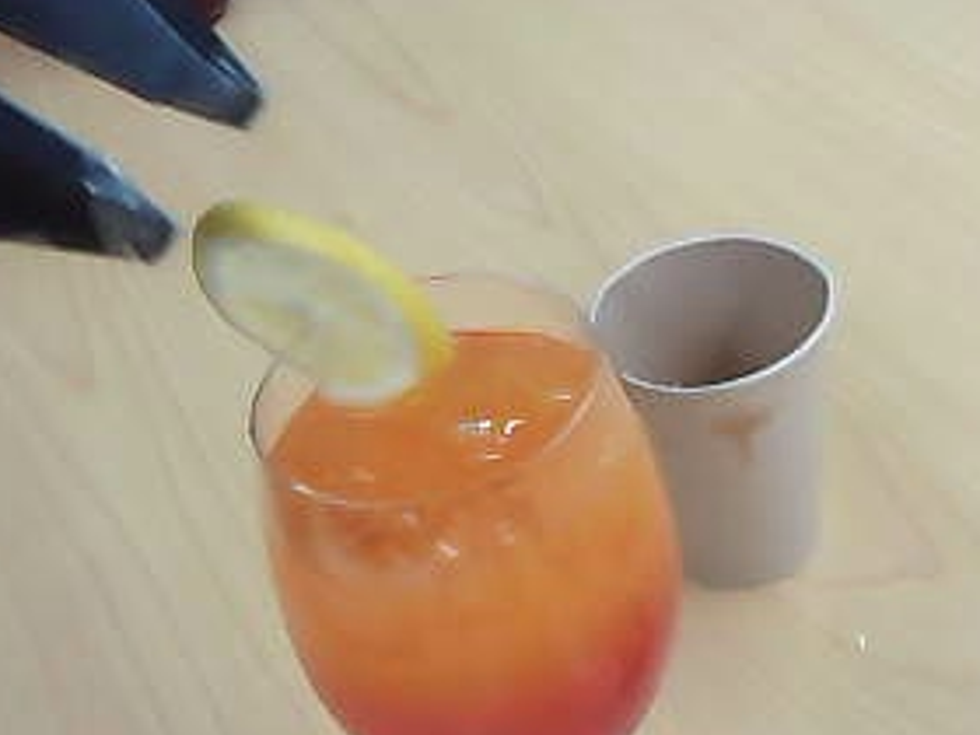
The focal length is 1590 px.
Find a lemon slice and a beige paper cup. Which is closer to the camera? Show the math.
Lemon slice: pixel (288, 278), depth ≈ 29.1 cm
Beige paper cup: pixel (708, 323), depth ≈ 51.4 cm
Compare the depths: 29.1 < 51.4
Closer to the camera: lemon slice
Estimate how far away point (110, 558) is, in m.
0.555
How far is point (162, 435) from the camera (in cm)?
60.5
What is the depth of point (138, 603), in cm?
53.6
